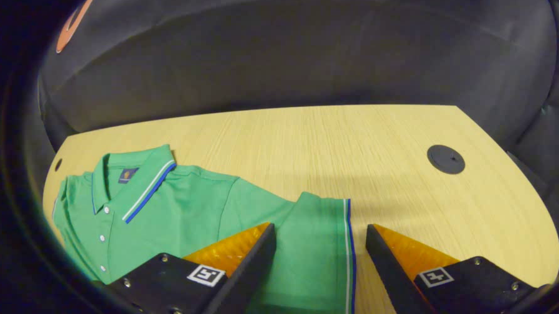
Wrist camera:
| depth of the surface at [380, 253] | 10.0 cm |
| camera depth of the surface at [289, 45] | 22.7 cm |
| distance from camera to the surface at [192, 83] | 27.5 cm |
